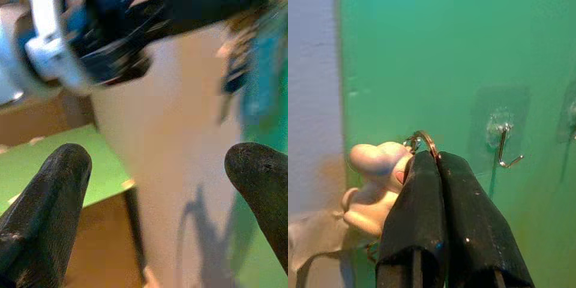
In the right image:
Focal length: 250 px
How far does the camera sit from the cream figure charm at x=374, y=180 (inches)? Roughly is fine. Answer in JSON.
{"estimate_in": 5}
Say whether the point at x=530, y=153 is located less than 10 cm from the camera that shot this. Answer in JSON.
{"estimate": false}
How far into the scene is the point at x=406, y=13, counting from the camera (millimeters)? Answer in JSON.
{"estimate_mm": 116}
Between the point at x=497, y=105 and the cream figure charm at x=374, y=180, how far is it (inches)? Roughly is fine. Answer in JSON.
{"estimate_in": 4}
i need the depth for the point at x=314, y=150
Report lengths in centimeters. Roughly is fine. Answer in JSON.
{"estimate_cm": 12}
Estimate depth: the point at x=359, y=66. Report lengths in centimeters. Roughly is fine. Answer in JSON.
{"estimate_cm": 11}
